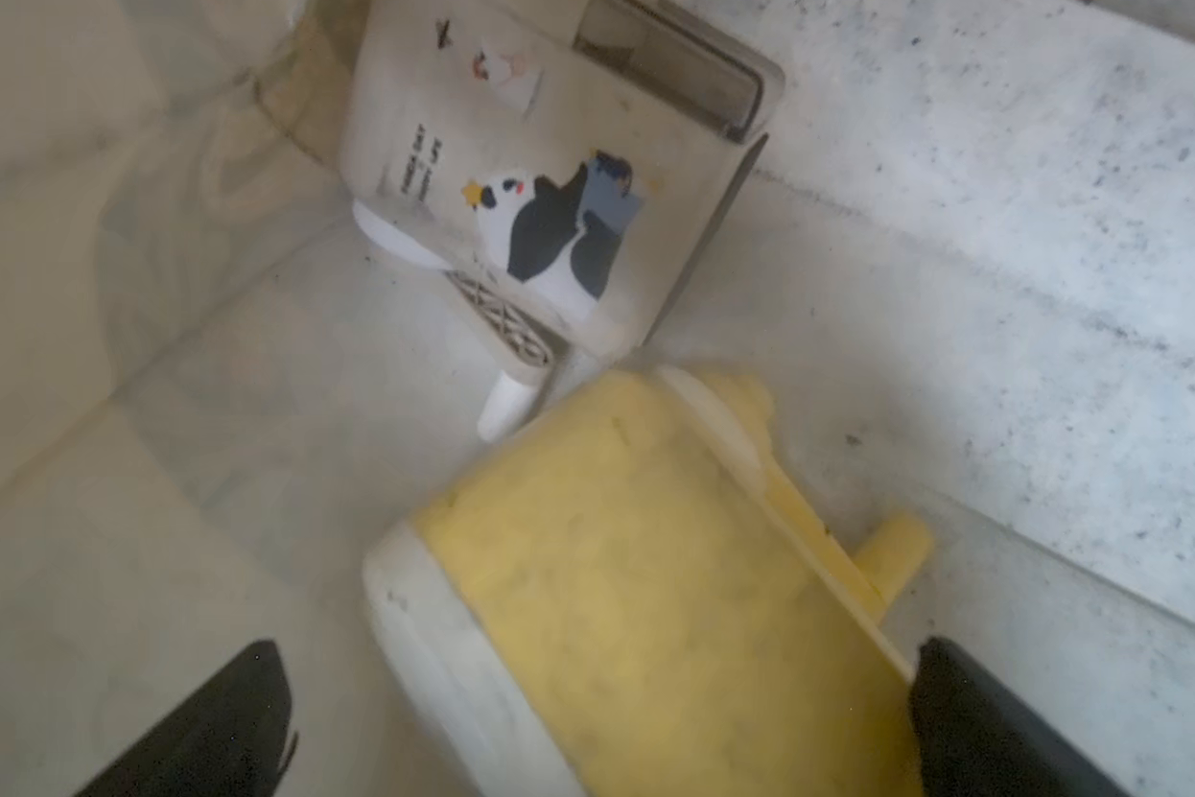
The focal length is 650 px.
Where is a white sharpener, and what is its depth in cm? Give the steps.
Location: (543, 140)
Edge pixels: (352, 84), (686, 279)
Size in the image = √((686 - 352)² + (279 - 84)²) = 387 px
Actual size ≈ 8.0 cm
Distance = focal length × actual size / size in the image = 650 × 8.0 / 387 = 13.4 cm
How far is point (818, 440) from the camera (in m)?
0.159
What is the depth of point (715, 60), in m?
0.122
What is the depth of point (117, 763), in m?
0.070
